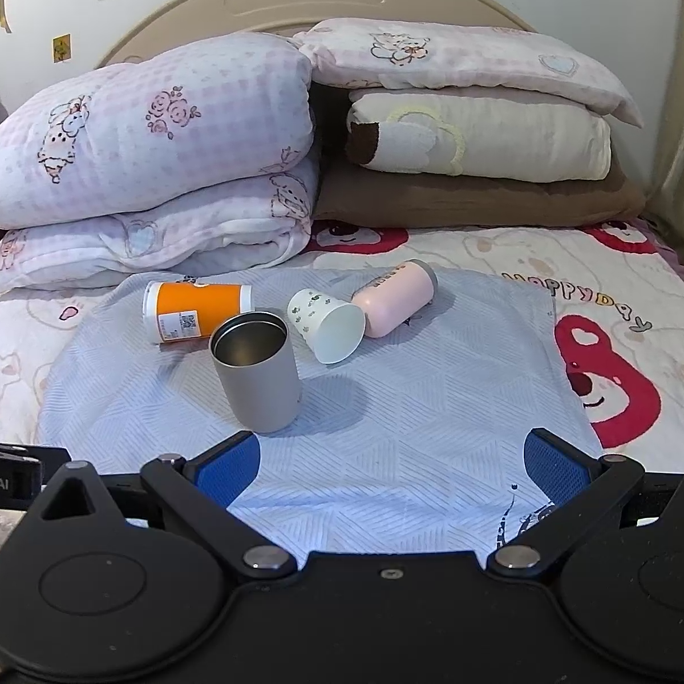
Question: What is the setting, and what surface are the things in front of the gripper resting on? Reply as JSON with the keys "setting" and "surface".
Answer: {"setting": "bedroom", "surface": "light blue-grey cloth spread on a bed"}

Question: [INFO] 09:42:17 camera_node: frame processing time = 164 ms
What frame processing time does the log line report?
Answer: The log line reports a frame processing time of 164 ms.

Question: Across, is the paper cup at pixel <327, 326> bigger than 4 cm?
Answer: Yes.

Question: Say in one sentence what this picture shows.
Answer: A black gripper with blue pads faces a few cups and a pink container on a cloth-covered bed.

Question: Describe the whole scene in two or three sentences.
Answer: A pale patterned cloth lies on a bed, with an upright grey tumbler, an orange and white paper cup on its side, a tipped white patterned cup and a pink container lying down. Folded bedding and pillows are stacked behind them against the headboard. A black gripper with two blue-padded fingers fills the front of the view.

